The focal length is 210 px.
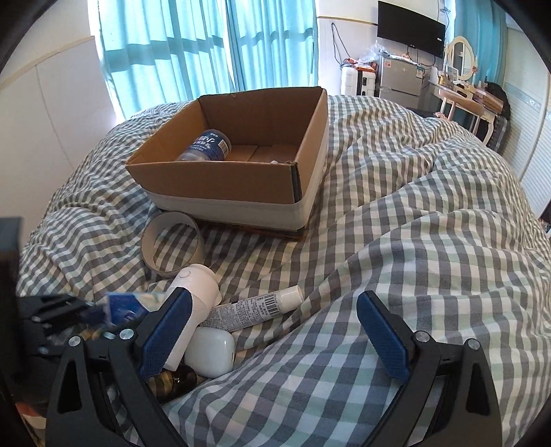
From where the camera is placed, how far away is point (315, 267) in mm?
194

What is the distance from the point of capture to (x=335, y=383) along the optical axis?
0.270ft

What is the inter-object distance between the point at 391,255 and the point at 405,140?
13.08 inches

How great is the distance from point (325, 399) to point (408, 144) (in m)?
0.437

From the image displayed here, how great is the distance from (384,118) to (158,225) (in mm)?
494

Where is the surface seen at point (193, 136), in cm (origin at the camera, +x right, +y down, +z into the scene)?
(-13.8, -15.9, 31.3)

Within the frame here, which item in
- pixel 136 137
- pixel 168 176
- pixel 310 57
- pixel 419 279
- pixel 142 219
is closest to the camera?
pixel 419 279

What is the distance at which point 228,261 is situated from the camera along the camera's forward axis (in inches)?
9.36

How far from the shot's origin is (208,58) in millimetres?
1285

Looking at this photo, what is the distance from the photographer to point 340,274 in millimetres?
165

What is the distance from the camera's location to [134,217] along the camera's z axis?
27.7cm

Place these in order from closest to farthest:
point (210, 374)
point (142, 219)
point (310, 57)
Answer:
point (210, 374) < point (142, 219) < point (310, 57)

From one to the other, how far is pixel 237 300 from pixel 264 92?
0.929 ft

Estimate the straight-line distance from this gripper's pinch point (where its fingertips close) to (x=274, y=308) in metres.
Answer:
0.052

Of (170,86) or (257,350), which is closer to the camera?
(257,350)

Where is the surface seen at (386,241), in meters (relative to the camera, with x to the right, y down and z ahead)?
(0.090, 0.009, 0.157)

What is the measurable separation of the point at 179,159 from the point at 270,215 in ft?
0.569

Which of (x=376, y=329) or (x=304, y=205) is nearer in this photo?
(x=376, y=329)

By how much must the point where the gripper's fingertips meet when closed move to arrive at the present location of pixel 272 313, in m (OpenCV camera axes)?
(-0.004, 0.034, 0.043)

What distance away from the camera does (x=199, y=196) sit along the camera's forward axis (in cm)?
20.9

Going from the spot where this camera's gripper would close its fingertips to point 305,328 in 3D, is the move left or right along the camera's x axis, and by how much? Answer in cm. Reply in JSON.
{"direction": "right", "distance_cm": 2.1}

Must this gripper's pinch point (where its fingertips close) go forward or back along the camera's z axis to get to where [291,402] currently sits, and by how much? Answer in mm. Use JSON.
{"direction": "back", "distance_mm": 48}

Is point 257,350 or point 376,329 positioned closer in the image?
point 376,329

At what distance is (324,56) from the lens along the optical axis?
1530 mm

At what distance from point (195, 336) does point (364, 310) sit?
0.491 ft

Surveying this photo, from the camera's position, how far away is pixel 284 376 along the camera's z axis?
9.9 centimetres

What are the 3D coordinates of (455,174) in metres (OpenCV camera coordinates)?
(0.238, -0.075, 0.200)
